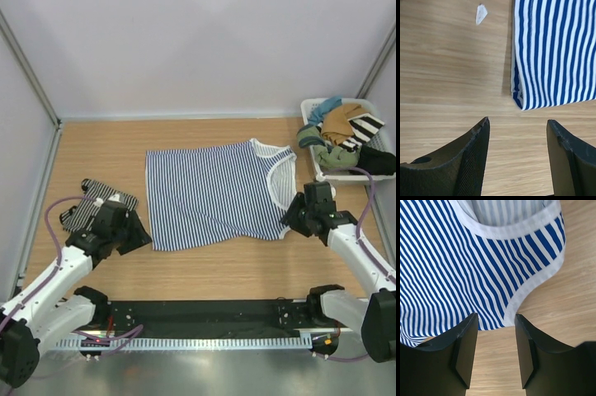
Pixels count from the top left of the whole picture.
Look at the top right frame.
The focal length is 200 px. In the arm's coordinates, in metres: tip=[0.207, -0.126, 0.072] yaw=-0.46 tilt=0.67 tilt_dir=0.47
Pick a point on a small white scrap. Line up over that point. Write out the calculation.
Small white scrap: at (481, 13)
Where the gripper would land: (492, 96)
Error right in the image ≈ -0.008 m
Error up in the image ≈ 0.077 m
Image right, in the arm's axes = (cos(yaw), sin(yaw)) = (cos(-0.46), sin(-0.46)) = (0.896, -0.444)
Image up, in the arm's axes = (-sin(yaw), cos(yaw)) = (0.444, 0.896)
Move = error right × image right + error up × image up = -0.008 × (0.896, -0.444) + 0.077 × (0.444, 0.896) = (0.027, 0.073) m
Target = tip + move = (0.207, -0.126) + (0.027, 0.073) = (0.234, -0.053) m
Length of the move = √(0.027² + 0.073²) = 0.078 m
Already lined up (within 0.02 m)? 0.078 ≥ 0.02, so no
